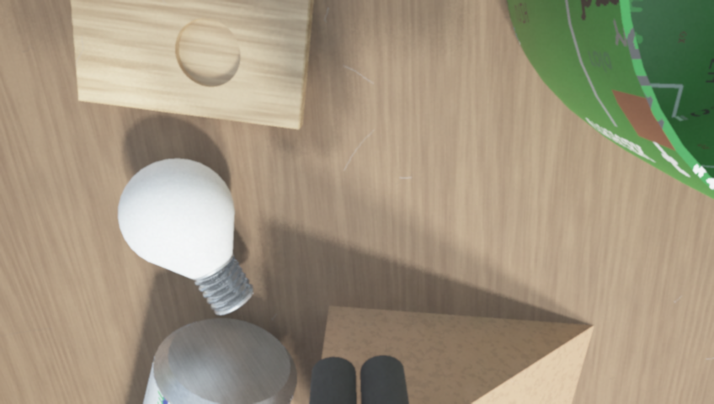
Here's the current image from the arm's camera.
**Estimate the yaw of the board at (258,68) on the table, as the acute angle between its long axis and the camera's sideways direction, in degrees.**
7

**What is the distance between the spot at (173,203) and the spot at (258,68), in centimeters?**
5.2

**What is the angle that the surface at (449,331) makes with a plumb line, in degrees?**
0

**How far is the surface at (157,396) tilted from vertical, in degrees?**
45

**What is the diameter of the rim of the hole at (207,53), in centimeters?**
2.2

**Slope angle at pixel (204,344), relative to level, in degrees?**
90

